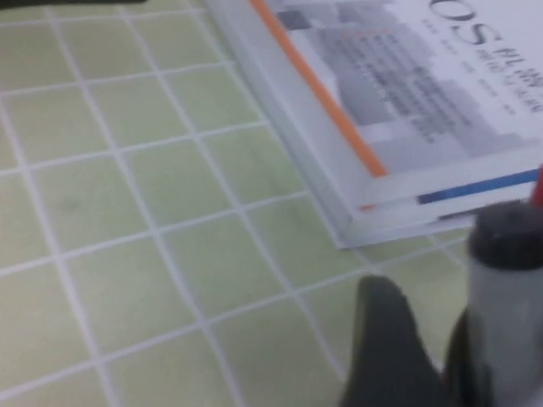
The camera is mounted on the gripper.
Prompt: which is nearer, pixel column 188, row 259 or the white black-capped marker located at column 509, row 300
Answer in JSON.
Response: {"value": "white black-capped marker located at column 509, row 300"}

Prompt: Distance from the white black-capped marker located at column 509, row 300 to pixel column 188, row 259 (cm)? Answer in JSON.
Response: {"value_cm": 16.5}

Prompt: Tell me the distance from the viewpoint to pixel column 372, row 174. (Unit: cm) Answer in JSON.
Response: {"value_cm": 27.3}

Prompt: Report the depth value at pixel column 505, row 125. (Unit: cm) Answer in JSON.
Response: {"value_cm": 31.4}

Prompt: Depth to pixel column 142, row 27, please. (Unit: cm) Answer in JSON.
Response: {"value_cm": 36.2}

